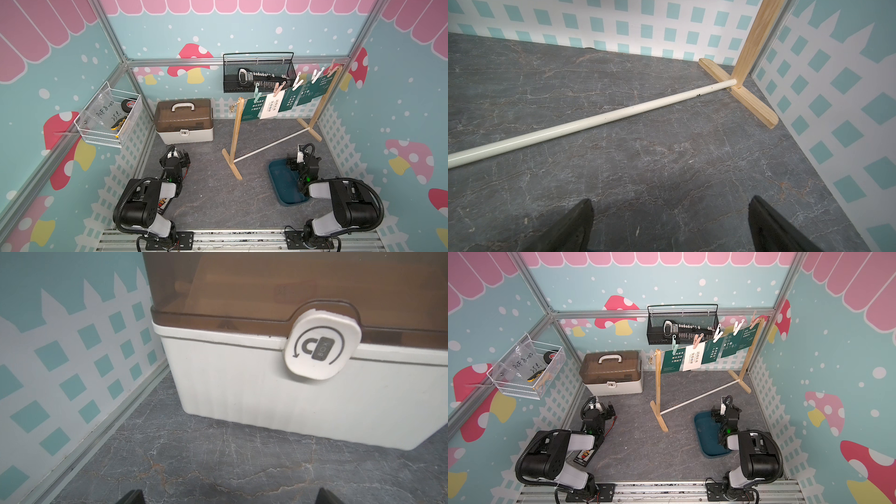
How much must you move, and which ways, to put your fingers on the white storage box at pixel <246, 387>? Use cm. 2.0 to the right; 1.2 up; 11.2 forward
